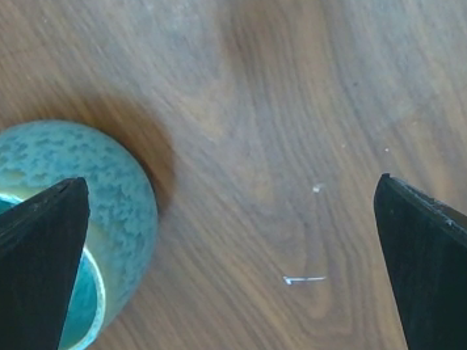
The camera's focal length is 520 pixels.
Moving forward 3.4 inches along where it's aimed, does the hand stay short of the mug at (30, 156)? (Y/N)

N.

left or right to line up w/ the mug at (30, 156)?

Left.

